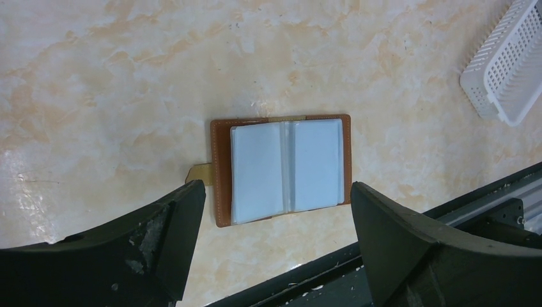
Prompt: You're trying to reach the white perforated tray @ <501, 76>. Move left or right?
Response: right

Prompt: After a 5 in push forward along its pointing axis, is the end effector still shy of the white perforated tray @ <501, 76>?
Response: yes

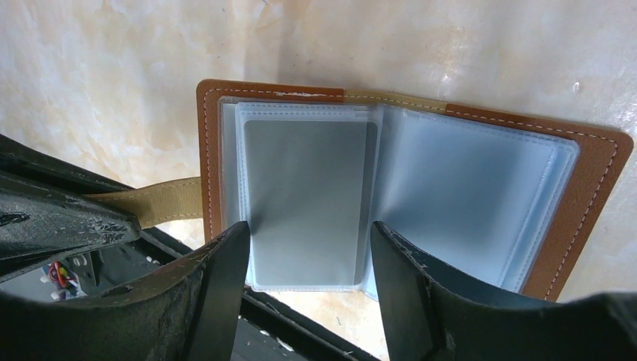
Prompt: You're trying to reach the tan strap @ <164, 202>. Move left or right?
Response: left

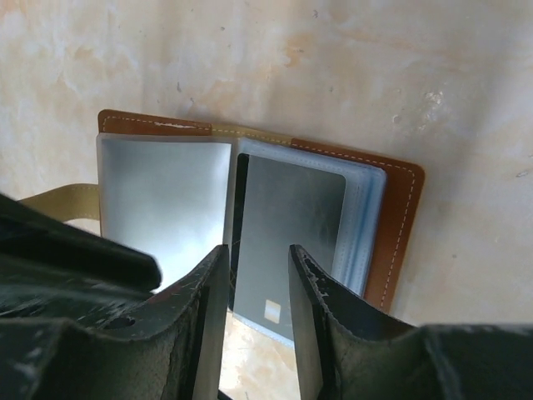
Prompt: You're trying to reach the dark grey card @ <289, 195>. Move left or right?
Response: right

